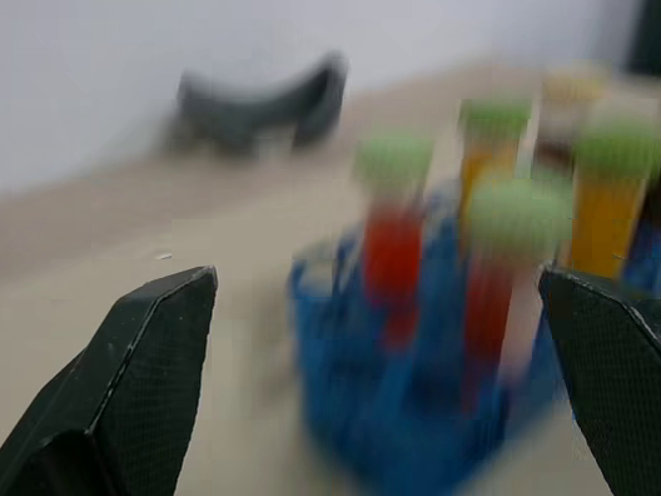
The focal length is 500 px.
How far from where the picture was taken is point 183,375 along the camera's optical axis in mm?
82

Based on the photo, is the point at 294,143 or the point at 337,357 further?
the point at 294,143

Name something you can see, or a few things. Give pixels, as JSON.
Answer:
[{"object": "rack", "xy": [426, 441]}]

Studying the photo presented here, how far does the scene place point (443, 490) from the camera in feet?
0.620

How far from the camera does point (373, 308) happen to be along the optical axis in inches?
9.14

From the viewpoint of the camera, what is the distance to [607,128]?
0.205m

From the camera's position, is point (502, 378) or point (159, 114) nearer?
point (502, 378)

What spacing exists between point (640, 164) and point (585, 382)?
147mm

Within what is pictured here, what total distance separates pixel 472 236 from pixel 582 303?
0.307 ft

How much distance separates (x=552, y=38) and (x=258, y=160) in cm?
65.6

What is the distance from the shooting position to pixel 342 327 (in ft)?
0.752

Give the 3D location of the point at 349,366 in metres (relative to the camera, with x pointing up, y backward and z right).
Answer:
(-0.050, -0.208, 0.008)

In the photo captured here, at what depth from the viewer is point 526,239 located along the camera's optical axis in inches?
6.32

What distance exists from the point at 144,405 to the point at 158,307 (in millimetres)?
14

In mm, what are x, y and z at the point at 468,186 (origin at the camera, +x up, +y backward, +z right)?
(32, -251, 70)

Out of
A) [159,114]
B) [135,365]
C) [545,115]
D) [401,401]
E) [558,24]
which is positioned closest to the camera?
[135,365]

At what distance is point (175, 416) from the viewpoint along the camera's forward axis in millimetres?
78

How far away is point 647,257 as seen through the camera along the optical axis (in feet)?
0.840
